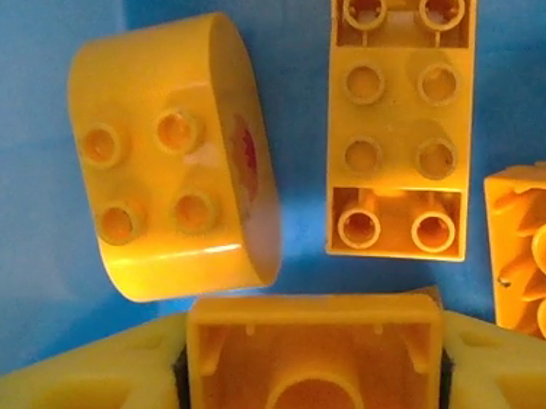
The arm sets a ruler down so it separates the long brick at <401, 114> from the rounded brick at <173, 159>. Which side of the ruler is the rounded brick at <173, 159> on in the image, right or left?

Left

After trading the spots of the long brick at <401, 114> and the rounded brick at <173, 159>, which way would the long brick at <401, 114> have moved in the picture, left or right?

Left

